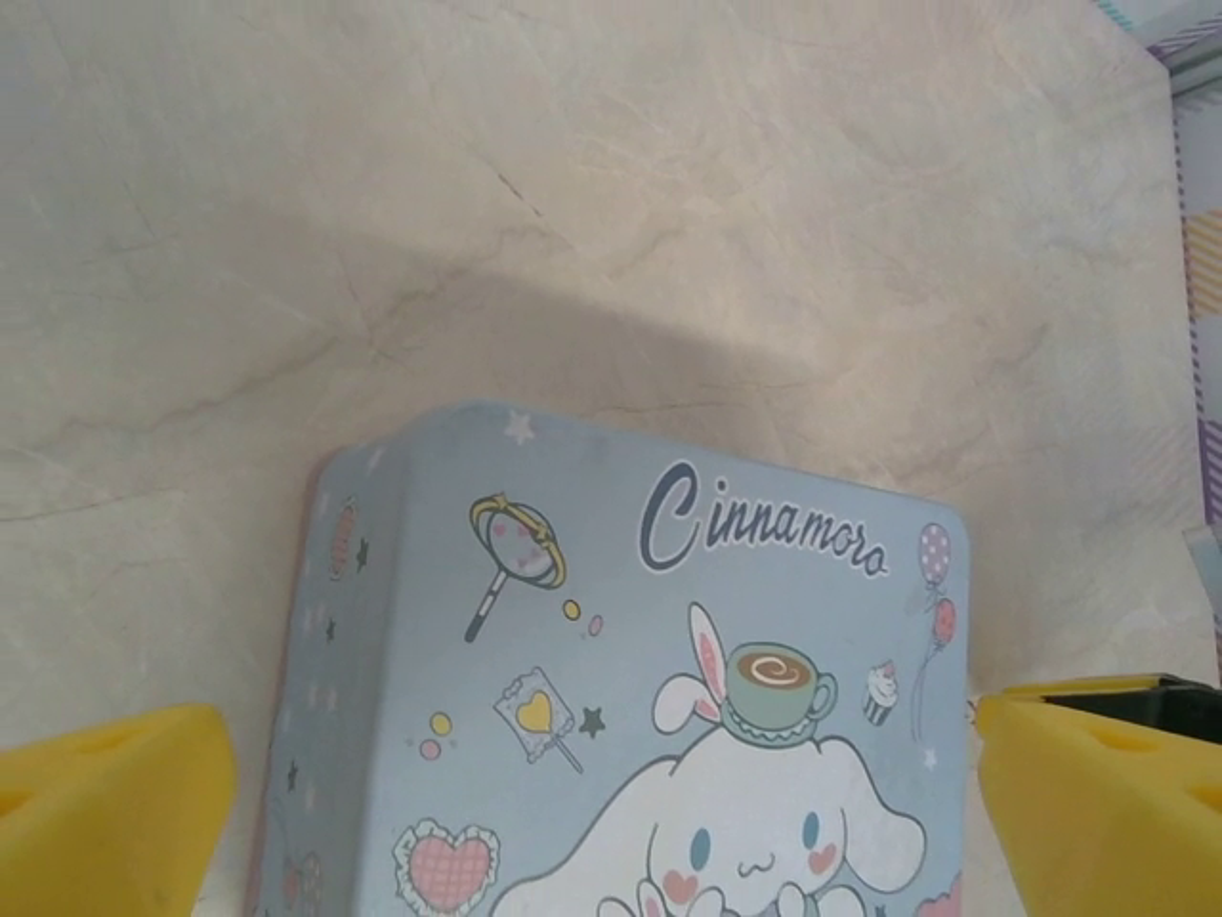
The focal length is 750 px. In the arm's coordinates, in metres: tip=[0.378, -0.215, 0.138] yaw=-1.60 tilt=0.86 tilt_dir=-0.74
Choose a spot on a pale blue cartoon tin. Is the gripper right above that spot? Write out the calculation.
Pale blue cartoon tin: at (608, 673)
Where the gripper would land: (457, 703)
Gap right in the image ≈ 0.031 m
Gap up in the image ≈ 0.003 m
Image right, in the arm's axes = (cos(yaw), sin(yaw)) = (cos(-1.60), sin(-1.60)) = (-0.029, -1.000)
Image up, in the arm's axes = (-sin(yaw), cos(yaw)) = (1.000, -0.029)
Move = gap right · image right + gap up · image up = 0.031 · (-0.029, -1.000) + 0.003 · (1.000, -0.029) = (0.002, -0.031) m
New position = tip + move = (0.378, -0.215) + (0.002, -0.031) = (0.380, -0.246) m
Length of the move = √(0.002² + (-0.031)²) = 0.031 m
Lined up (within 0.02 m)? 0.031 ≥ 0.02, so no
